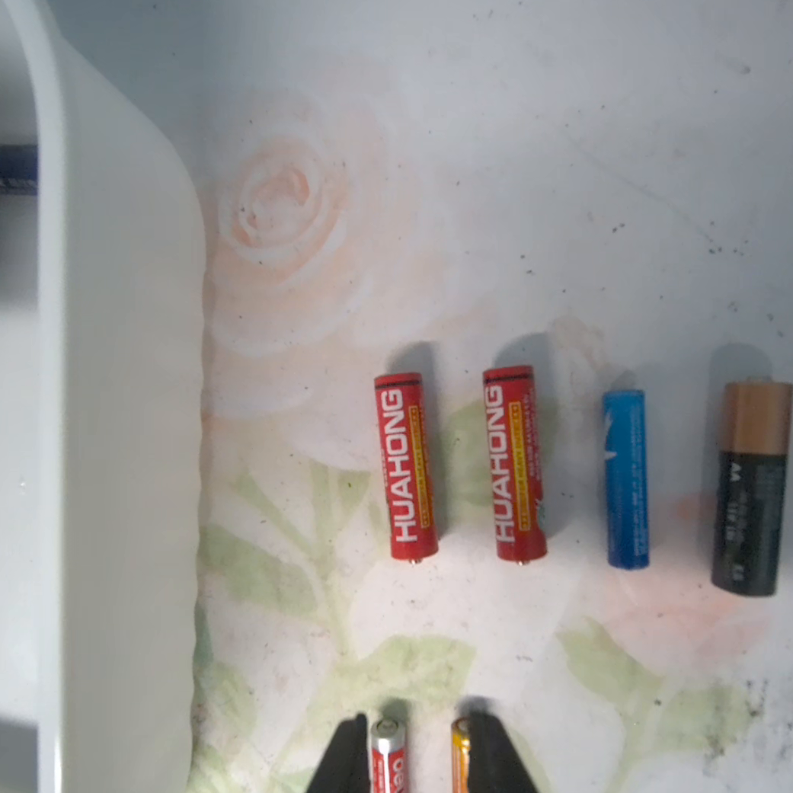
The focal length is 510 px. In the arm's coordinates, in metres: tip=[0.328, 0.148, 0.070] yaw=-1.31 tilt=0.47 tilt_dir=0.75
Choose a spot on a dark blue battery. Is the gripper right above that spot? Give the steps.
Dark blue battery: pixel (624, 404)
Spot straight below the gripper: (447, 614)
Gap right in the picture ≈ 0.045 m
Gap up in the picture ≈ 0.057 m
Picture right, in the arm's axes = (cos(yaw), sin(yaw)) = (cos(-1.31), sin(-1.31)) = (0.258, -0.966)
Picture up, in the arm's axes = (-sin(yaw), cos(yaw)) = (0.966, 0.258)
Move = gap right * picture right + gap up * picture up = 0.045 * (0.258, -0.966) + 0.057 * (0.966, 0.258) = (0.067, -0.029) m
Goal = tip + move = (0.328, 0.148) + (0.067, -0.029) = (0.395, 0.119) m
Distance to move = sqrt(0.067^2 + (-0.029)^2) = 0.073 m
Lined up (within 0.02 m)? 0.073 >= 0.02, so no
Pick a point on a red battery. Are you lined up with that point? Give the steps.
Red battery: pixel (513, 446)
Spot straight below the gripper: (447, 614)
Gap right in the picture ≈ 0.018 m
Gap up in the picture ≈ 0.048 m
Picture right, in the arm's axes = (cos(yaw), sin(yaw)) = (cos(-1.31), sin(-1.31)) = (0.258, -0.966)
Picture up, in the arm's axes = (-sin(yaw), cos(yaw)) = (0.966, 0.258)
Move = gap right * picture right + gap up * picture up = 0.018 * (0.258, -0.966) + 0.048 * (0.966, 0.258) = (0.051, -0.005) m
Goal = tip + move = (0.328, 0.148) + (0.051, -0.005) = (0.379, 0.143) m
Distance to move = sqrt(0.051^2 + (-0.005)^2) = 0.051 m
Lined up (within 0.02 m)? 0.051 >= 0.02, so no
